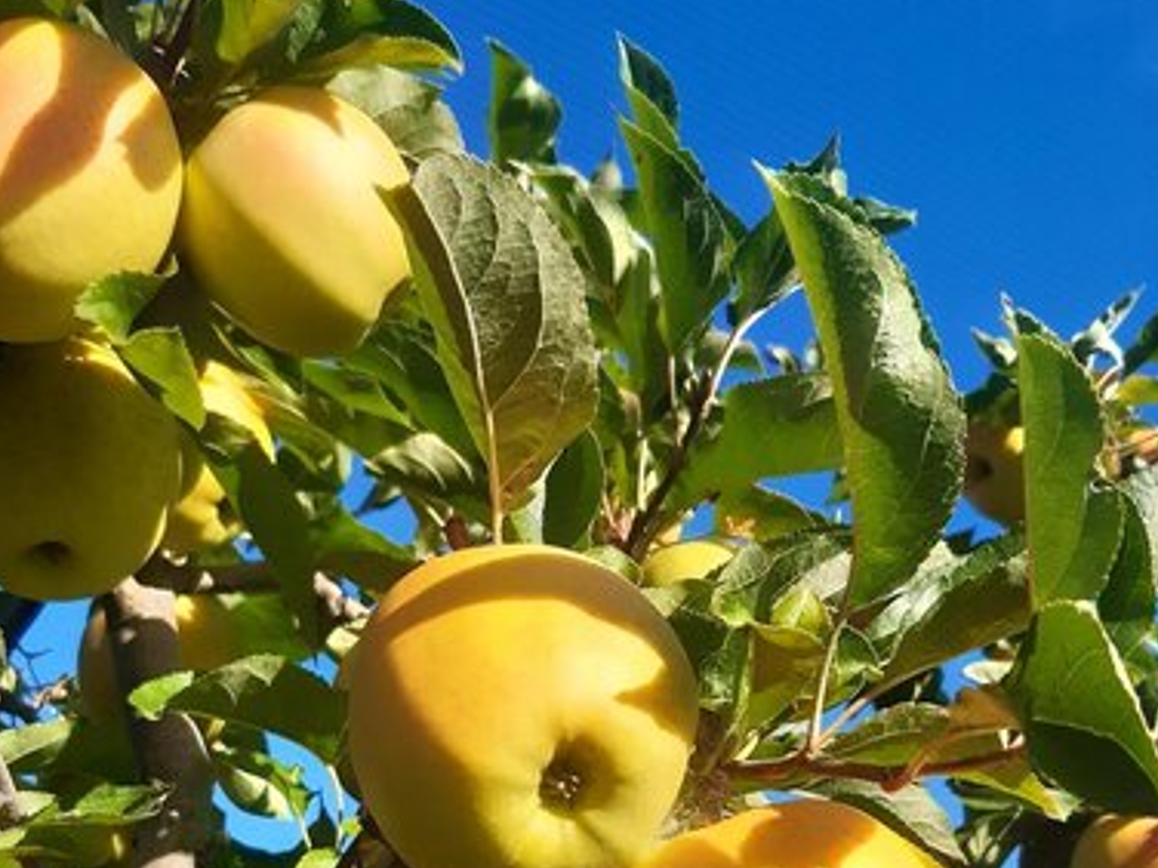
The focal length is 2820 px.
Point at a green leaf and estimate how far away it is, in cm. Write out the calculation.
Location: (879, 386)
Opposite edges: (817, 180), (916, 567)
Apparent span = sqrt((916 - 817)**2 + (567 - 180)**2) = 399 px
Real span ~ 8.5 cm
Depth = focal length * real span / apparent span = 2820 * 8.5 / 399 = 60.1 cm
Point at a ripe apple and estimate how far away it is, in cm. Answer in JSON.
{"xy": [518, 721], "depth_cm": 58.3}
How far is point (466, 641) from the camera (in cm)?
59.2
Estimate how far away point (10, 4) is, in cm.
76.8
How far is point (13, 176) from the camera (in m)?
0.721
